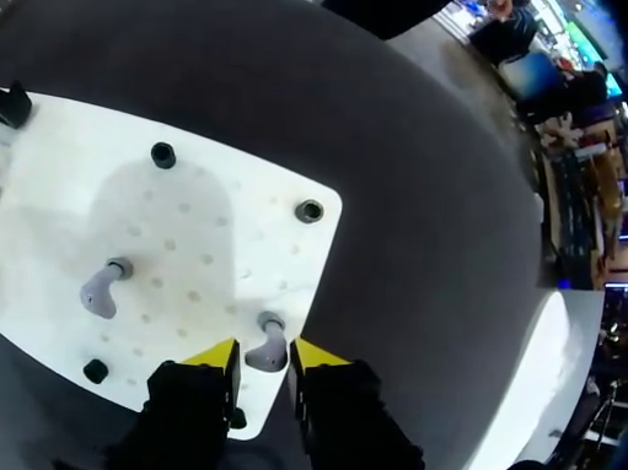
From the viewpoint of this photo, point (223, 395) is 7 cm away.
From the viewpoint of this photo, point (449, 355) is 19 cm away.
Of the two, point (250, 194) and point (277, 54), the one nearest the camera is point (250, 194).
